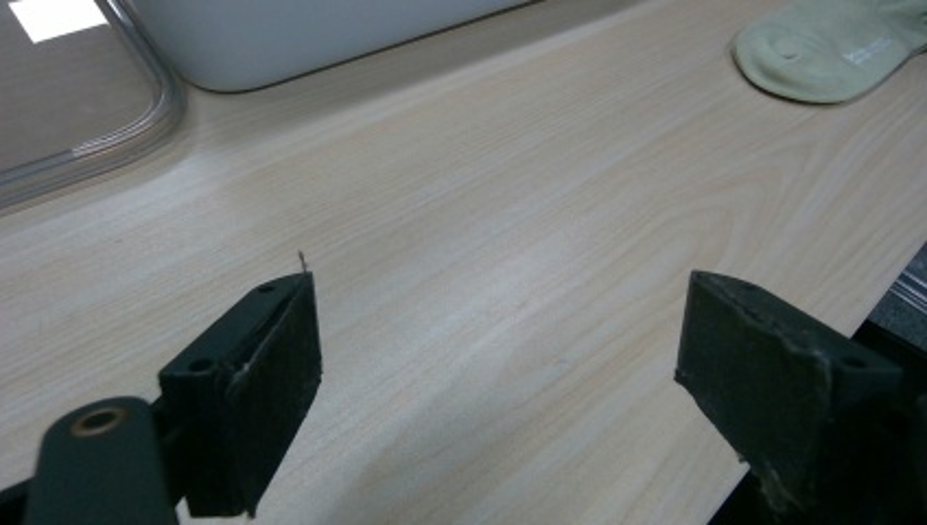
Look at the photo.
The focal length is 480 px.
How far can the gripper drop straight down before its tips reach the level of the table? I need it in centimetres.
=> The tips are 5.2 cm up.
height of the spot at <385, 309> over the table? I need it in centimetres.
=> It's 0.0 cm up.
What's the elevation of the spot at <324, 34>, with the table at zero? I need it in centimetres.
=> Its height is 3.2 cm.
